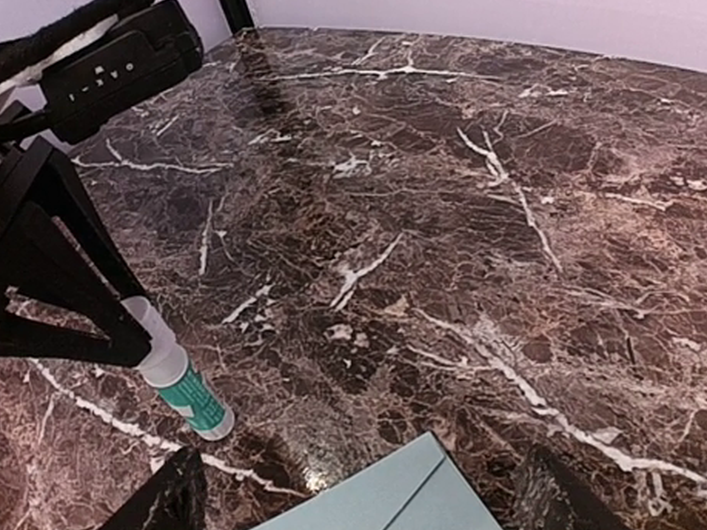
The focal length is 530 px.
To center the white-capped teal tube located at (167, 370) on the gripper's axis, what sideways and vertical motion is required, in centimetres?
To center the white-capped teal tube located at (167, 370) on the tool axis, the gripper moves 8.3cm to the left and 6.6cm down.
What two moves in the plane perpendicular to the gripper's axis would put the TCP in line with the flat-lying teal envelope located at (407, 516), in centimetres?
The gripper should go 2.0cm to the right and 12.5cm down.
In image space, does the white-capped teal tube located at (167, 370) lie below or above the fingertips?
In the camera image, the white-capped teal tube located at (167, 370) is above the fingertips.
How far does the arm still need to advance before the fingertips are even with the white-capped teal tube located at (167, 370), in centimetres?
That'd be 9.5cm.
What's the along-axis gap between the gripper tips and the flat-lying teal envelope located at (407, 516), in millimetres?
64mm more.
